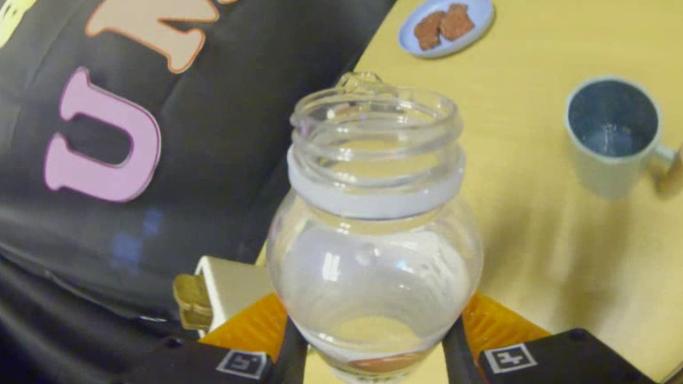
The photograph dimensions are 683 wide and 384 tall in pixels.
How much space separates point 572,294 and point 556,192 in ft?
0.40

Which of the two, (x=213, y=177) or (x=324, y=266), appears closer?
(x=324, y=266)

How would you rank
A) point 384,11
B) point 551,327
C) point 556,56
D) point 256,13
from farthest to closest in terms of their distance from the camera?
point 384,11 → point 256,13 → point 556,56 → point 551,327

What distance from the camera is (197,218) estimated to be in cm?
65.7

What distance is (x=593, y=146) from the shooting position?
210mm

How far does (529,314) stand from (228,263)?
42.4cm

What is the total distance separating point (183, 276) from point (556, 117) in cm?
57.5

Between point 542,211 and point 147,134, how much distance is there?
2.348 feet

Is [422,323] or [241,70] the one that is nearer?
[422,323]

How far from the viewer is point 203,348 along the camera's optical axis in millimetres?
76

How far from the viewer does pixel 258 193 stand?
722mm

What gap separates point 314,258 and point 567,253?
0.865 ft

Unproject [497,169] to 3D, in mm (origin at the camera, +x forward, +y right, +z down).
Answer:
(300, 179, -28)

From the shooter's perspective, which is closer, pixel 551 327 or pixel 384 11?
pixel 551 327

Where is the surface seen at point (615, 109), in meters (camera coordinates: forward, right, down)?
(0.165, 0.248, -0.083)

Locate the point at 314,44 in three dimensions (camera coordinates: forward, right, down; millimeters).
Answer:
(634, -77, -416)

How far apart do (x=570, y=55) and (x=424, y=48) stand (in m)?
0.26

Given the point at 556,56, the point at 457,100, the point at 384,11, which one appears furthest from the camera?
the point at 384,11

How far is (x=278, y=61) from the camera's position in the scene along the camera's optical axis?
24.13 inches

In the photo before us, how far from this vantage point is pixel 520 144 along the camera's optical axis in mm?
285

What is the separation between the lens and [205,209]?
0.66 metres

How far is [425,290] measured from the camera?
0.08 m

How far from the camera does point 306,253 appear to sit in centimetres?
8.2
